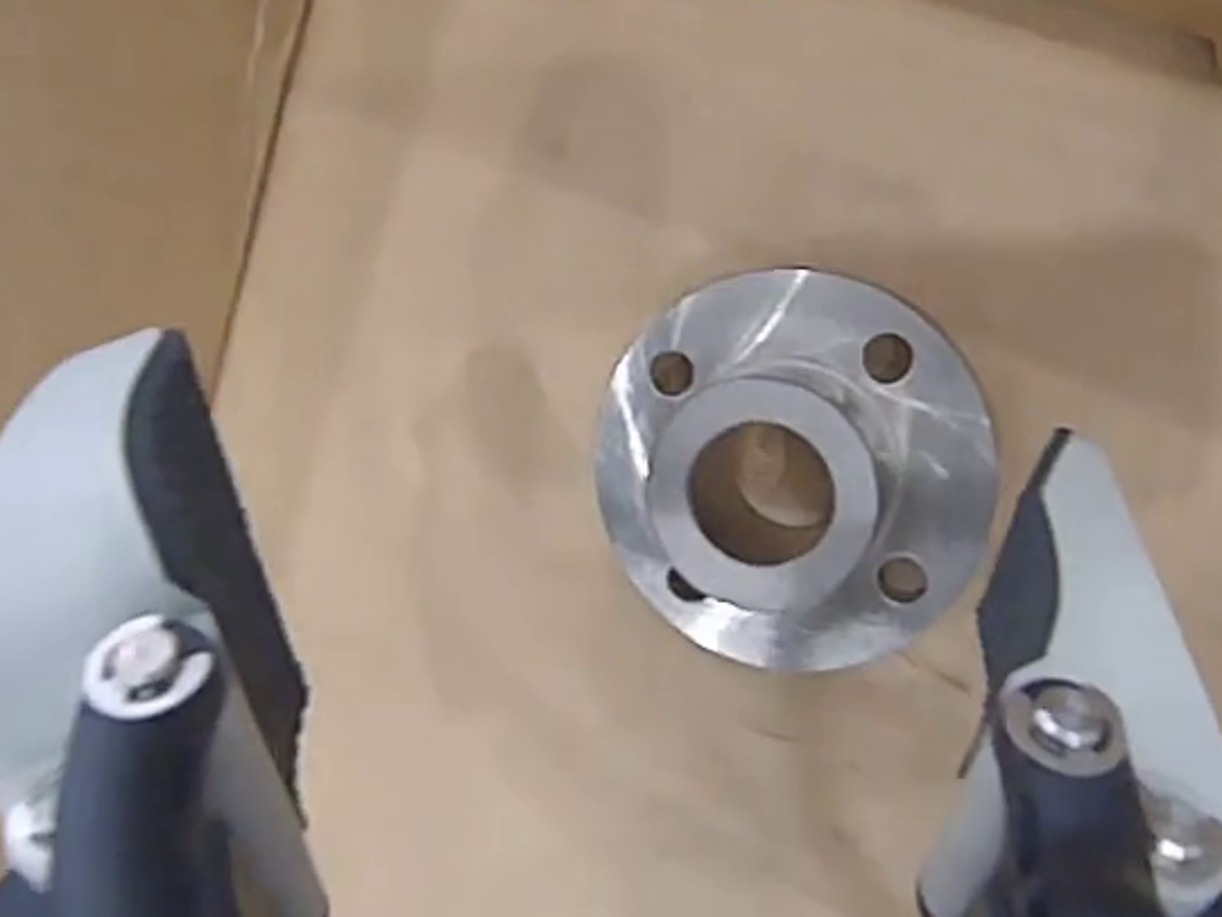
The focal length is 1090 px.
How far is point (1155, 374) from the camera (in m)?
0.13
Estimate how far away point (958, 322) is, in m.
0.14
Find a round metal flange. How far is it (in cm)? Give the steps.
Position in the image: (790, 444)
Opposite edges: (596, 469), (996, 469)
Size in pixels = 996 - 596 = 400 px
Physical size: about 5.6 cm
Distance = focal length * physical size / size in pixels = 1090 * 5.6 / 400 = 15.3 cm
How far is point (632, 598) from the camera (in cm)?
16.5
